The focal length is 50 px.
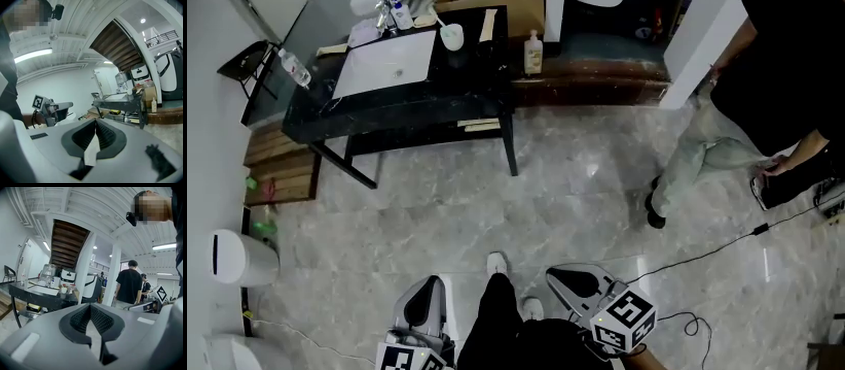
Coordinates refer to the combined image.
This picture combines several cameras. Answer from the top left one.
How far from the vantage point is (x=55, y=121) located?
216 mm

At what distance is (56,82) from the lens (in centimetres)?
231.0

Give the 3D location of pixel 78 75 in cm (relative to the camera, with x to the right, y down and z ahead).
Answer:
(-72.4, -85.3, 289.3)

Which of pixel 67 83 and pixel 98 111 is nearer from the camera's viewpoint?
pixel 98 111

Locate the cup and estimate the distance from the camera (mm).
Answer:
(130, 92), 699 mm

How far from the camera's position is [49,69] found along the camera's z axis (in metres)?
1.949

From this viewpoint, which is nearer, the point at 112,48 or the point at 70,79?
the point at 112,48

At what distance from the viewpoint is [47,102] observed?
20.6cm

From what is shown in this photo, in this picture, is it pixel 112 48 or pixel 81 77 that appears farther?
pixel 81 77

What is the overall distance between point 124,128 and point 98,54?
3227 millimetres

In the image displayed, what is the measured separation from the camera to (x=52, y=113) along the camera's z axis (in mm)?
218

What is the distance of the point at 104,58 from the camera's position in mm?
3159

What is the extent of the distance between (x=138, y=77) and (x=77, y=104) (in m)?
2.756

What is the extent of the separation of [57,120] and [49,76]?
281.0cm

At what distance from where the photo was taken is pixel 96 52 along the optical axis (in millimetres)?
2269

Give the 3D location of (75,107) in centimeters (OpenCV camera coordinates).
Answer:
(-81.2, 76.8, 253.1)

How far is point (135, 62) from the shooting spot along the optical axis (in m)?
1.962

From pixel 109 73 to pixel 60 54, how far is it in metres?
3.616
